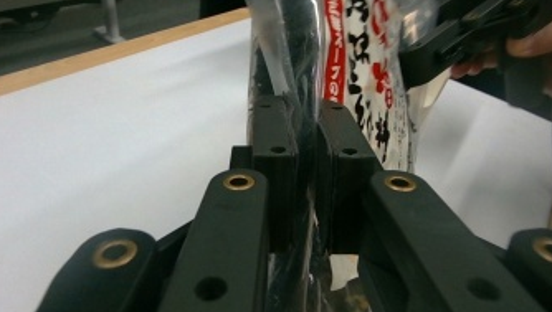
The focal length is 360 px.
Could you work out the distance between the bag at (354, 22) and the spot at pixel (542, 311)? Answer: ~13.2 centimetres
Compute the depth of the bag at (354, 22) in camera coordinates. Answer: ~15.4 centimetres
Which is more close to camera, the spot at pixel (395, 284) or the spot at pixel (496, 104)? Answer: the spot at pixel (395, 284)
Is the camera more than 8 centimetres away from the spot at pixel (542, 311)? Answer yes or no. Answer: no
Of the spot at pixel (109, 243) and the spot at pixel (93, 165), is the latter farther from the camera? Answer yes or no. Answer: yes
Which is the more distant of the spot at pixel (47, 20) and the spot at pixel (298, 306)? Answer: the spot at pixel (47, 20)
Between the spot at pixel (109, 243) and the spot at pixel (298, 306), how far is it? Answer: ~6.2 centimetres
